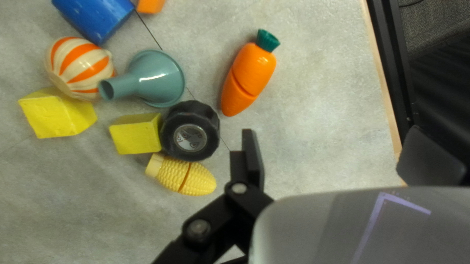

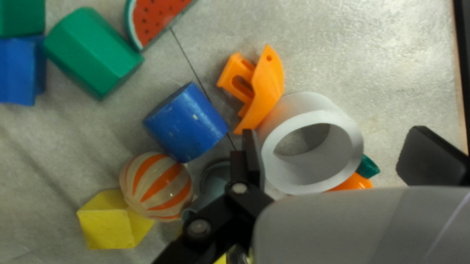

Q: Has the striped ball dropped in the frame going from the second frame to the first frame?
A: No.
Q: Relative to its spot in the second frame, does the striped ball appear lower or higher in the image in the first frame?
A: Higher.
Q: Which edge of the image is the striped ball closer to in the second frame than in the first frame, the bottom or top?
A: Bottom.
